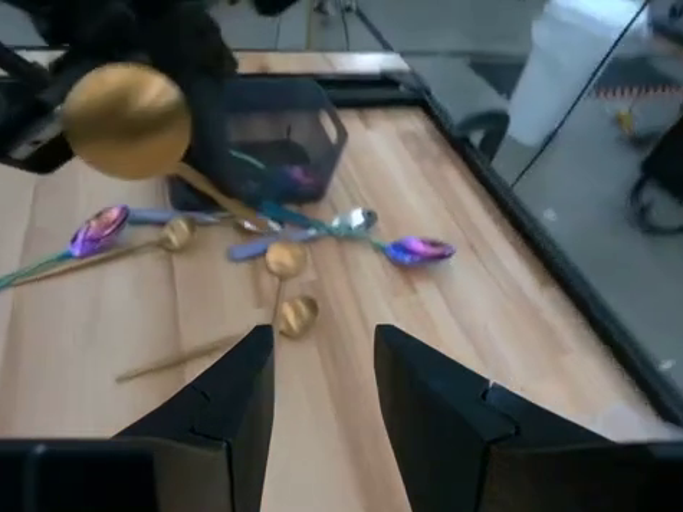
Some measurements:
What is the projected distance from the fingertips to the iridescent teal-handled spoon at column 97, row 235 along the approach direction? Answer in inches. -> 13 inches
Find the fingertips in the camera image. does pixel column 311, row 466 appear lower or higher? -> lower
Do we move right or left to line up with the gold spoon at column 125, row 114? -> left
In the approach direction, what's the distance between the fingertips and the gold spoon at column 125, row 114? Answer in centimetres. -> 7 centimetres
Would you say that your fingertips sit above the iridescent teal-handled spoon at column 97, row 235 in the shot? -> no
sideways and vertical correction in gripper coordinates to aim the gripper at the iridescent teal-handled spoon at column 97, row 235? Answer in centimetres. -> 19 centimetres left and 8 centimetres down
